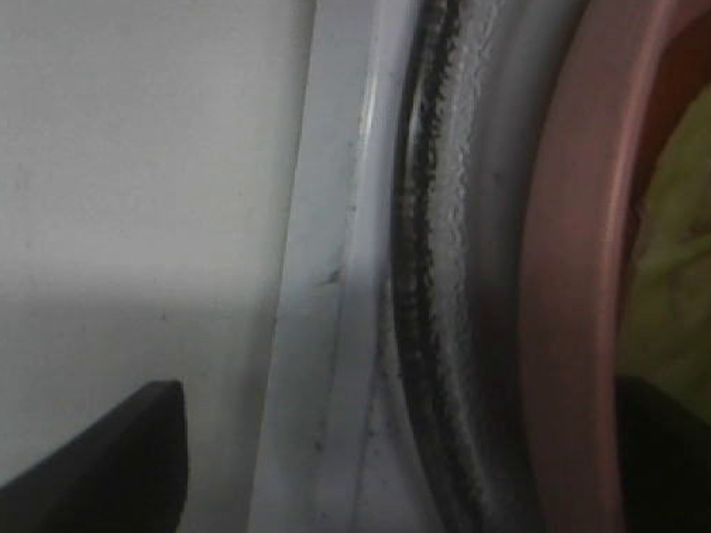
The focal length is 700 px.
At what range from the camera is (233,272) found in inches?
6.34

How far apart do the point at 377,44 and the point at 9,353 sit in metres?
0.09

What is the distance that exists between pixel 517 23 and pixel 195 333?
93 mm

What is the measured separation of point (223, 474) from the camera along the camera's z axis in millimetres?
165

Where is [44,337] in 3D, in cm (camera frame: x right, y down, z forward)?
(-6.2, 1.4, 14.5)

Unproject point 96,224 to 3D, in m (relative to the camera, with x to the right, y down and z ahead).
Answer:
(-0.053, -0.009, 0.147)

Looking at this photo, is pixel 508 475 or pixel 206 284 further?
pixel 206 284

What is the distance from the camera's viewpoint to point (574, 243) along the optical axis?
10.0 cm

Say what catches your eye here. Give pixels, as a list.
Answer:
- glass turntable (470, 289)

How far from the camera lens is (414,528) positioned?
134 mm

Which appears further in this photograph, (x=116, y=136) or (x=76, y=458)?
(x=116, y=136)

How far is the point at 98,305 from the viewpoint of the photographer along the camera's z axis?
14.9 cm

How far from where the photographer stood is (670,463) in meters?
0.09

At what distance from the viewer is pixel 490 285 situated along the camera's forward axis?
128 mm

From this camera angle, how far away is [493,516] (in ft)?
0.43

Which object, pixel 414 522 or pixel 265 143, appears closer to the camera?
pixel 414 522

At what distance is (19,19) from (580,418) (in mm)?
124

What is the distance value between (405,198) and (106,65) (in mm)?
70
